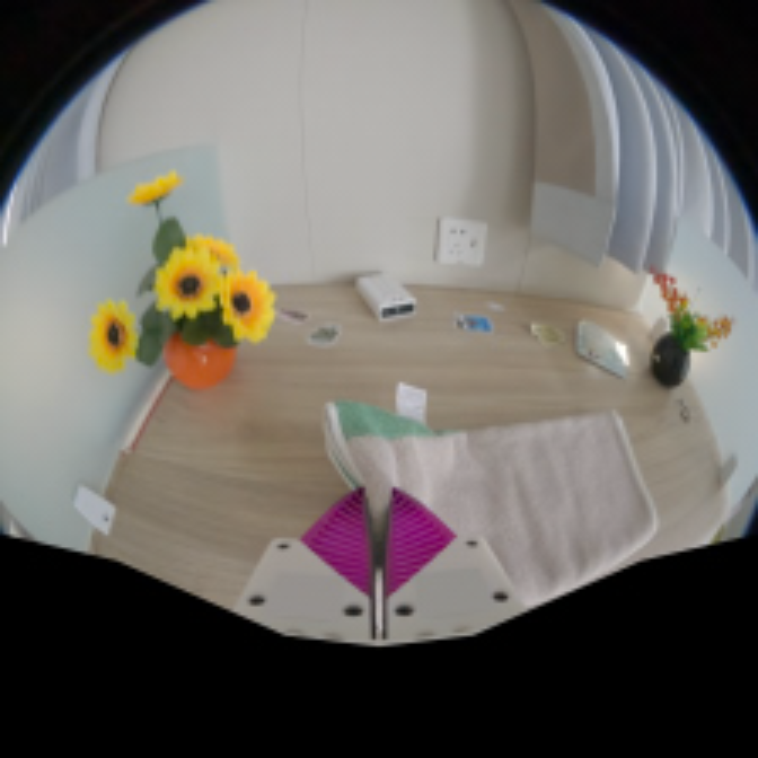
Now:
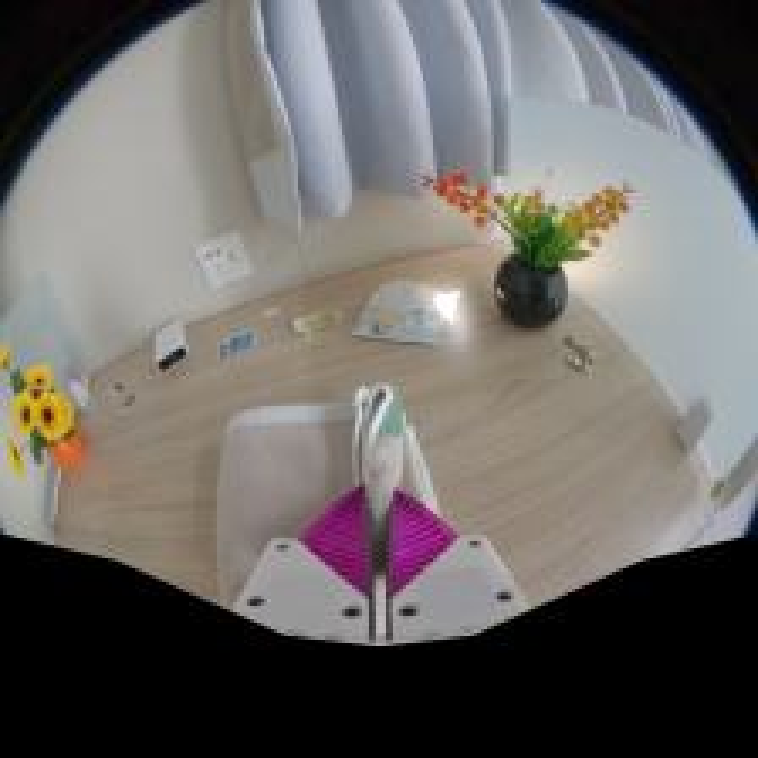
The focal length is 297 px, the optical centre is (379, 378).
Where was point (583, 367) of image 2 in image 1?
[688, 419]
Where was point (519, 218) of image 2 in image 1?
[678, 311]
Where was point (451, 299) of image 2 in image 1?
[623, 349]
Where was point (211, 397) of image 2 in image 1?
[466, 363]
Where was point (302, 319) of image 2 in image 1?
[534, 325]
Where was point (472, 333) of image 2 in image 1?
[637, 377]
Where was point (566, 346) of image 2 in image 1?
[680, 404]
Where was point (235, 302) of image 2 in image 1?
[451, 283]
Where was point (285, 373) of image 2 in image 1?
[535, 365]
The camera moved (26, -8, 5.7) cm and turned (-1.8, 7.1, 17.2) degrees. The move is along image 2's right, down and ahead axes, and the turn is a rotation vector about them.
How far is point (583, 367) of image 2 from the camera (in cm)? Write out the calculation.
Same point in image 1: (688, 419)
Lens distortion: too large to triangulate
Depth by eye ≈ 27.5 cm
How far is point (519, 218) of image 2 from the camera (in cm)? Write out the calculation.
Same point in image 1: (678, 311)
Lens distortion: too large to triangulate
Depth by eye ≈ 27.3 cm
